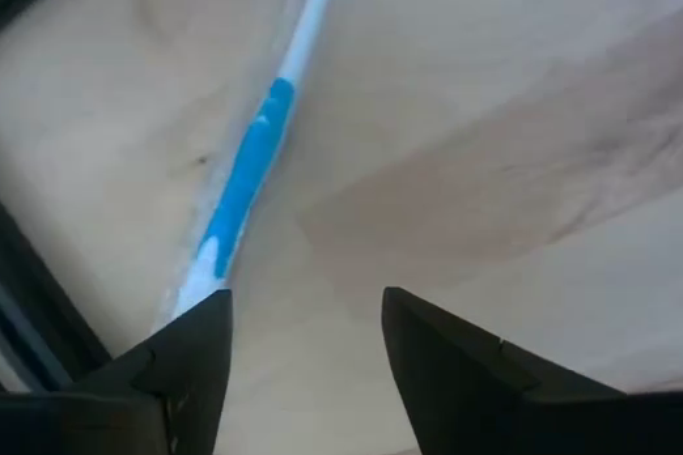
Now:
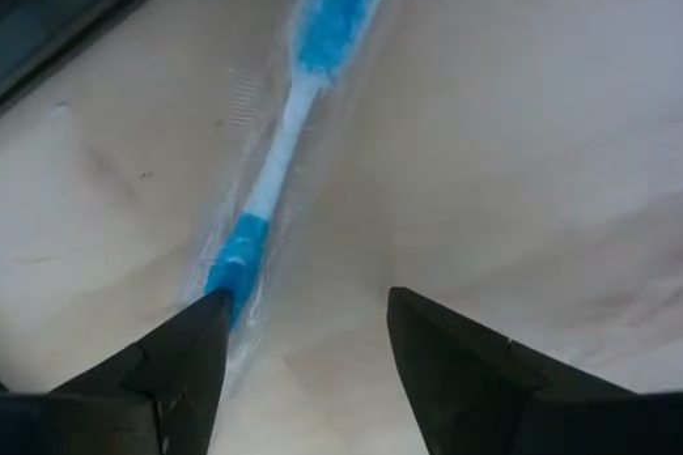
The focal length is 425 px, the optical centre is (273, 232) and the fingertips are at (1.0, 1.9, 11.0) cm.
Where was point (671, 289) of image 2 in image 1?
[667, 130]
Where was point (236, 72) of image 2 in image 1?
out of view
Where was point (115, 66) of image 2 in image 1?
out of view
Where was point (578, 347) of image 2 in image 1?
[577, 200]
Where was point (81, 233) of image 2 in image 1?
[131, 88]
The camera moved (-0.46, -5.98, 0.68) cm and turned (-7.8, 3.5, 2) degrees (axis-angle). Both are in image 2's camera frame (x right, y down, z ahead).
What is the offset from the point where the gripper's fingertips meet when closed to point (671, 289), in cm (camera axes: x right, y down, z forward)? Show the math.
Same point in image 1: (667, 130)
Lens distortion: small
Corrected for the turn = (667, 130) rotated by (7.8, -3.5, -2) degrees = (632, 60)
Shift in y = 60 - 289 = -229 px
Pixels from centre = 60 - 232 = -172 px
Depth = (focal length * move down - pixels from centre * move ahead) / shift = (425 * (-5.98) - (-172) * 0.68) / (-229) = (-2541.5 - (-116.96)) / (-229) = -2424.54 / (-229) = 10.6 cm
Right of the camera: about 10.1 cm
Down from the camera: about 1.4 cm
Offset = (right, down, depth) - fingertips = (10.1, 1.4, 10.6) - (1.0, 1.9, 11.0) = (9.1, -0.5, -0.4) cm
Between the fingers? no
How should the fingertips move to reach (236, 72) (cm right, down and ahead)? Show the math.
Same point in image 1: out of view, so can't triangulate
Depth by eye: about 9.1 cm
Right of the camera = (x - centre x) * depth / focal length = (236 - 273) * 9.1 / 425 = -0.8 cm
Down from the camera = (y - centre y) * depth / focal length = (72 - 232) * 9.1 / 425 = -3.4 cm
Offset = (right, down, depth) - fingertips = (-0.8, -3.4, 9.1) - (1.0, 1.9, 11.0) = (-1.8, -5.3, -1.9) cm
Between the fingers? no
